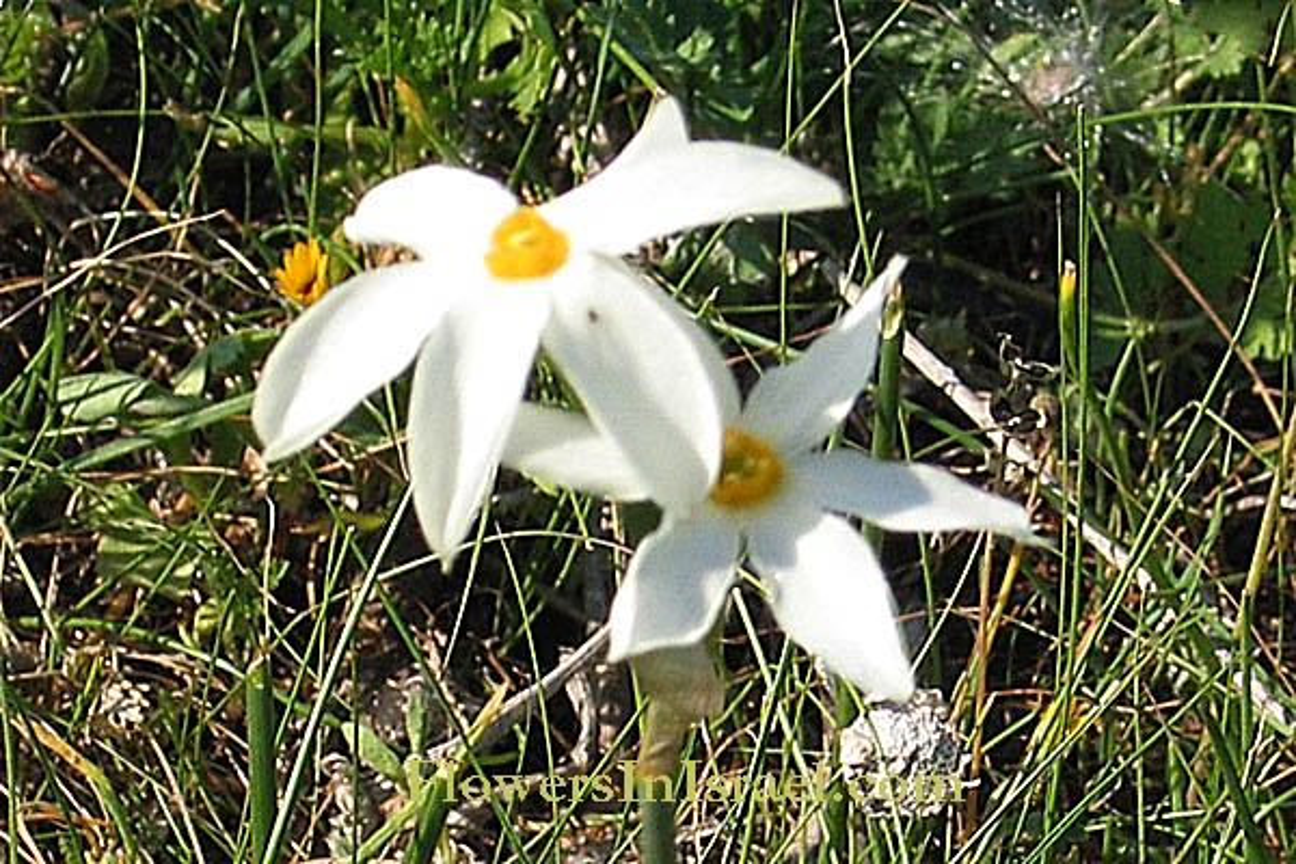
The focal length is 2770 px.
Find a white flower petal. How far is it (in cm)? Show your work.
Location: (685, 195)
Edges: (543, 214), (830, 178)
Apparent size = √((830 - 543)² + (214 - 178)²) = 289 px
Real size ≈ 1.9 cm
Depth = focal length · real size / apparent size = 2770 · 1.9 / 289 = 18.2 cm
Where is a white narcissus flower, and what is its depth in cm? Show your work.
Location: (521, 312)
Edges: (253, 424), (841, 191)
Apparent size = √((841 - 253)² + (424 - 191)²) = 632 px
Real size ≈ 4.1 cm
Depth = focal length · real size / apparent size = 2770 · 4.1 / 632 = 18.0 cm
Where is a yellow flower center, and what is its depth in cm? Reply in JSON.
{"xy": [746, 471], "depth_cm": 18.6}
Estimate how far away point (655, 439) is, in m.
0.176
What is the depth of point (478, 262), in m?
0.185
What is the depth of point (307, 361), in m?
0.182
